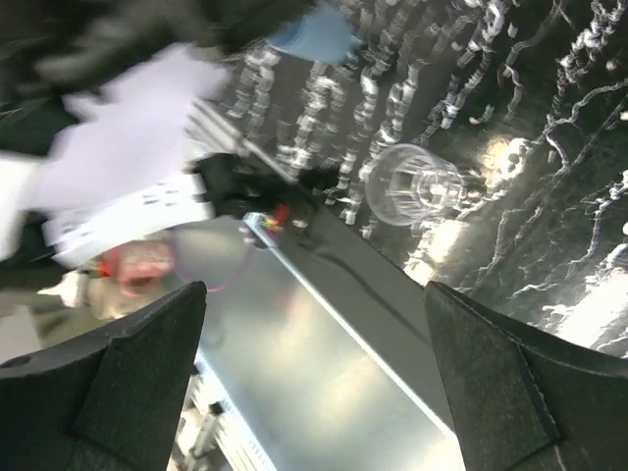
Input: how far the blue cup from gripper fingers
(a) 42 cm (b) 23 cm
Output: a
